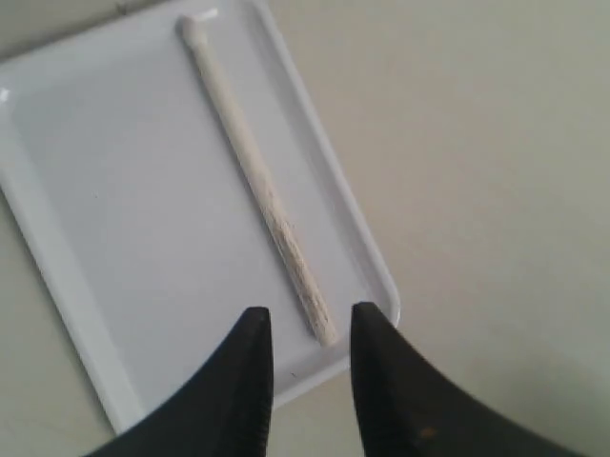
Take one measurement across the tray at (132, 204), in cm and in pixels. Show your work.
Real size ~ 19.9 cm
Edge pixels: (44, 278), (330, 147)
Apparent size = sqrt((330 - 44)**2 + (278 - 147)**2) = 315 px
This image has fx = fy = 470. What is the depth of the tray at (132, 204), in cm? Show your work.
Depth = focal length * real size / apparent size = 470 * 19.9 / 315 = 29.7 cm
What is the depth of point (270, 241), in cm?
31.9
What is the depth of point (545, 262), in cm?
35.1
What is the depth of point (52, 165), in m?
0.299
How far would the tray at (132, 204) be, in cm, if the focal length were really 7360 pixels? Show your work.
Depth = focal length * real size / apparent size = 7360 * 19.9 / 315 = 465.0 cm
